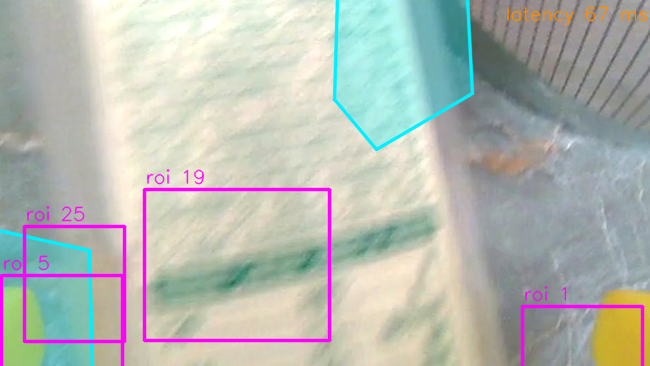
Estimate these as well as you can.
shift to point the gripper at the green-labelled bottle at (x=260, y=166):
7 millimeters to the left and 37 millimeters up
